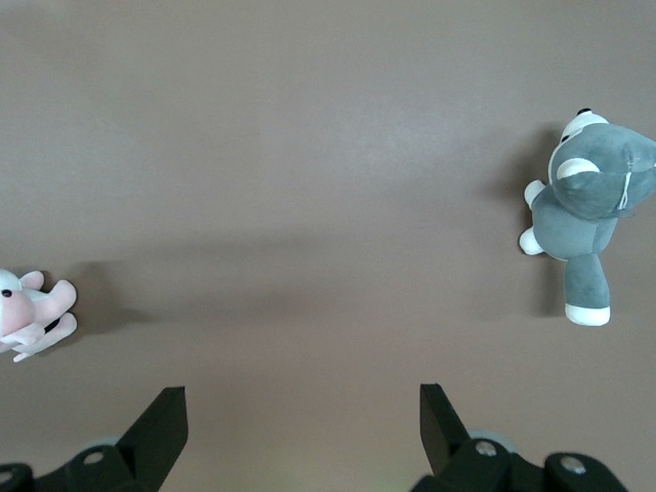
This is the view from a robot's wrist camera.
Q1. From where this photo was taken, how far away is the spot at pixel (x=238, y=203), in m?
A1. 0.607 metres

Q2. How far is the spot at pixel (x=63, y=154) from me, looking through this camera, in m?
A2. 0.604 metres

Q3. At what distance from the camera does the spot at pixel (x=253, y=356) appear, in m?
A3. 0.648 metres

